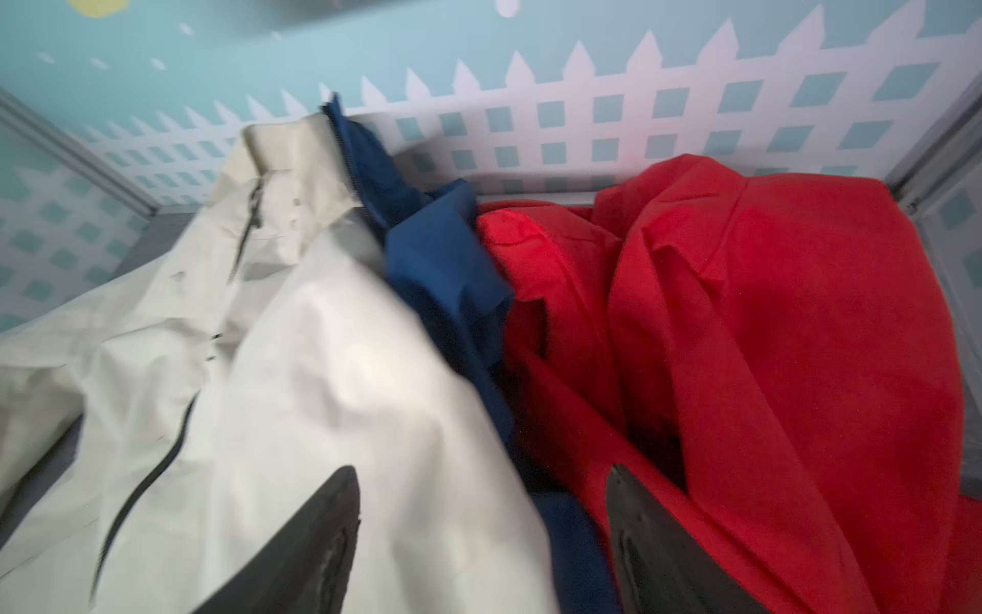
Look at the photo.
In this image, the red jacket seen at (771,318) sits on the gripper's right.
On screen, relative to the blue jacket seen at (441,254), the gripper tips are lower.
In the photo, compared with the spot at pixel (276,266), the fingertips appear lower.
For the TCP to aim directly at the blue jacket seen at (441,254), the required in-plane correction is 0.024 meters to the left and 0.026 meters up.
